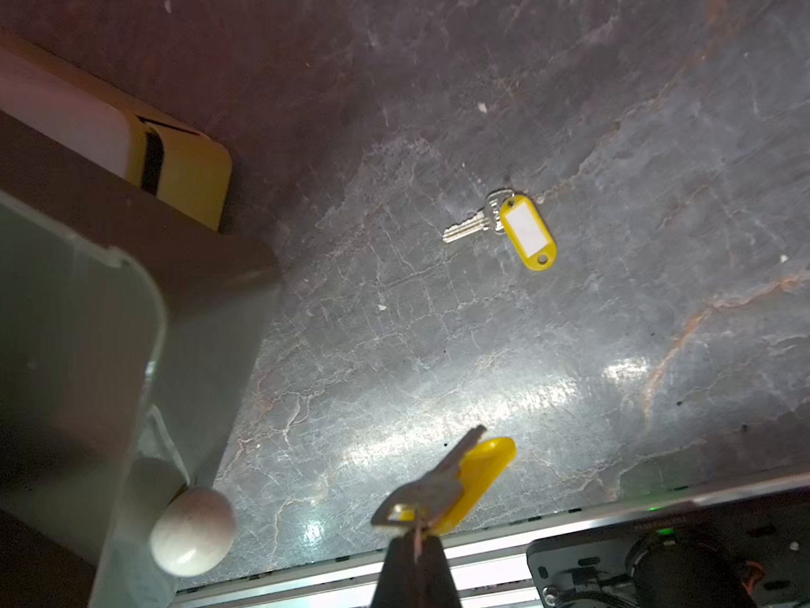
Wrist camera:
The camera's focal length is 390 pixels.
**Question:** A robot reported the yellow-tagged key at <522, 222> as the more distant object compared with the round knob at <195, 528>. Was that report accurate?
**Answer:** Yes.

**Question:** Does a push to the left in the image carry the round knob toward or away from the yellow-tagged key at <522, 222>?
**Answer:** Away from.

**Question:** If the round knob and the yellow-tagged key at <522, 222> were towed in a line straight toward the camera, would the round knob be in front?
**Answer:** Yes.

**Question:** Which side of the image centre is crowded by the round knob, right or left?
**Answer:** Left.

